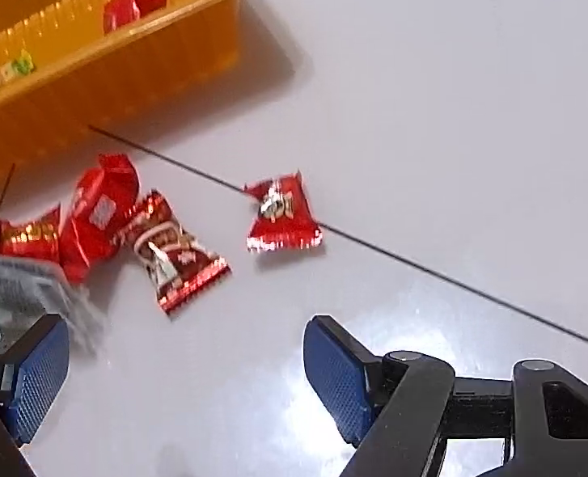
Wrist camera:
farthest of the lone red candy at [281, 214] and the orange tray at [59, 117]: The orange tray.
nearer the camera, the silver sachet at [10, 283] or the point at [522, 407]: The point at [522, 407].
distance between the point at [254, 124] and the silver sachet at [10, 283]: 14.9 cm.
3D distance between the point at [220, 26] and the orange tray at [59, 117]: 10.4 cm.
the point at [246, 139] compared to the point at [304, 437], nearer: The point at [304, 437].
